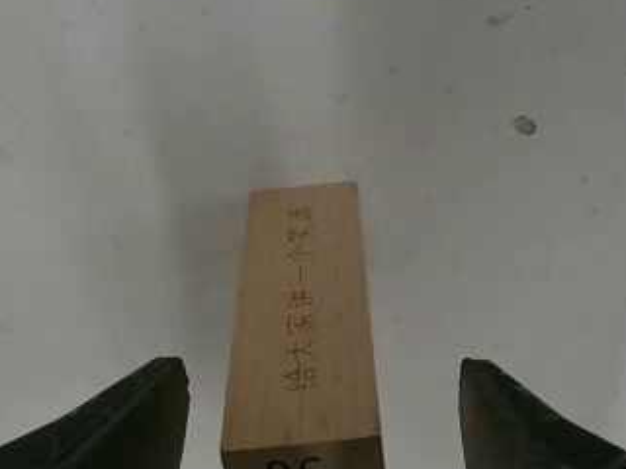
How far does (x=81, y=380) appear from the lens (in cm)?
20.5

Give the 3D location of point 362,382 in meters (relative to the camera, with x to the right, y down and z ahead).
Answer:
(0.008, 0.023, 0.120)

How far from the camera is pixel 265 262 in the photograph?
15.0 cm

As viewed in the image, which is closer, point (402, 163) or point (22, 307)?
point (402, 163)

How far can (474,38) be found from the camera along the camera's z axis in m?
0.154

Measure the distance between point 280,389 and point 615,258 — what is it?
0.103m

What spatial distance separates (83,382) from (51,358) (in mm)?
11

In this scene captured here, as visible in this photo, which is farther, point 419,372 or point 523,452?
point 419,372

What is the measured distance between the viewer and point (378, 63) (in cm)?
15.7

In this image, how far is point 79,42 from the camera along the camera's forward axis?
0.507 feet

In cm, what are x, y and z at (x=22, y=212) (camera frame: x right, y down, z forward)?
(-6.5, -0.5, 17.6)

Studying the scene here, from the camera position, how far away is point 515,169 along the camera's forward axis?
0.170 meters

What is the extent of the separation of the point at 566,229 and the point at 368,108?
0.057 metres

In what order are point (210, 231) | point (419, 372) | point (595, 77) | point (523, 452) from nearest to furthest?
point (523, 452)
point (595, 77)
point (210, 231)
point (419, 372)

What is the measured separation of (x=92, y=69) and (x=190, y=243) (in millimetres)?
45

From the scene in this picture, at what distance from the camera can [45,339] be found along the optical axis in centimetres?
19.7

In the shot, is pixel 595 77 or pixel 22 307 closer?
pixel 595 77

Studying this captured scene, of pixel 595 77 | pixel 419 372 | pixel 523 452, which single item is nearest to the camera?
pixel 523 452

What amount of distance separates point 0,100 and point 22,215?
0.028 metres

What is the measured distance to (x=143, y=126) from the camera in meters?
0.164

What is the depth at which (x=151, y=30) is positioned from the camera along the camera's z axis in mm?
153

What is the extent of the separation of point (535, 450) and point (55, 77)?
0.389ft

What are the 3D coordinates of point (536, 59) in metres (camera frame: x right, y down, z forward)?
(0.046, -0.035, 0.156)
